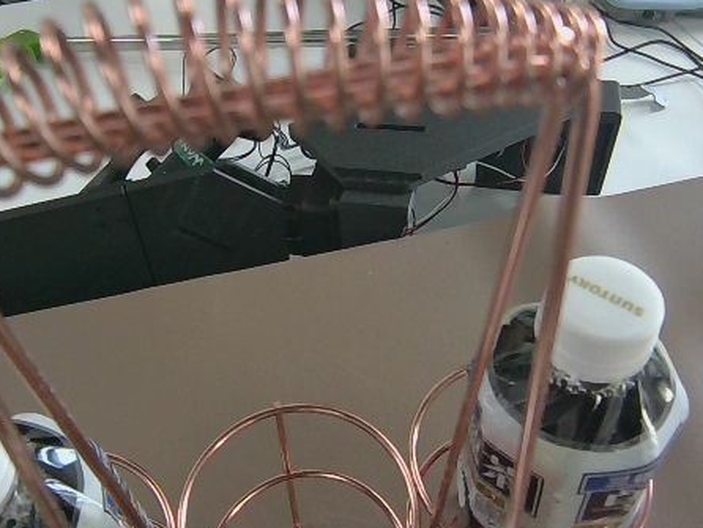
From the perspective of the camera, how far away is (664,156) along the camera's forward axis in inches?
28.76

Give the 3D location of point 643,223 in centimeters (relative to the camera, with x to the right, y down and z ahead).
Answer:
(20.1, -2.9, 51.8)

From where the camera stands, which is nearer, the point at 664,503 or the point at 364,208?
the point at 664,503

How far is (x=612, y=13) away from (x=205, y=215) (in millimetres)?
627

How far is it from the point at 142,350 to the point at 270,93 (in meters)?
0.390

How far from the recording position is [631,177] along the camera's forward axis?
71.2 centimetres

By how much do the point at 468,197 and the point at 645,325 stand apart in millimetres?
501

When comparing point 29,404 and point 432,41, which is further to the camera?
point 29,404

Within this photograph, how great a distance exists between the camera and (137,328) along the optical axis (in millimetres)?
462

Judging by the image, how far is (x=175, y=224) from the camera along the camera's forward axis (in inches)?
20.32

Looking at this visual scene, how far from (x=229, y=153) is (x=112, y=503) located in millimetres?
458

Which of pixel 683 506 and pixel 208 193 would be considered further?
pixel 208 193

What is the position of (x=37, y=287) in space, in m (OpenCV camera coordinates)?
(-0.225, 0.017, 0.512)

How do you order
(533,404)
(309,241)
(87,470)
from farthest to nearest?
(309,241) > (87,470) > (533,404)

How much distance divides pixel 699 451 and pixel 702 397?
0.114 feet

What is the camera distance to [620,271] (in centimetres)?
20.3

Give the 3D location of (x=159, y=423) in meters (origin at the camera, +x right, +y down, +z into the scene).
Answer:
(-0.109, 0.091, 0.416)

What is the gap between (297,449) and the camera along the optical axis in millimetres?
404

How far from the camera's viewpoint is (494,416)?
222 millimetres

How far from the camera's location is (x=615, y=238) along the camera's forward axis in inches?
20.04

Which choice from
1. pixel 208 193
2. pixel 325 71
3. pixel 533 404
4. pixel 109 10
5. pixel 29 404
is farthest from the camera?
pixel 109 10

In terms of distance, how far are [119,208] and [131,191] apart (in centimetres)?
1.6

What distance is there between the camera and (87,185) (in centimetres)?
64.6
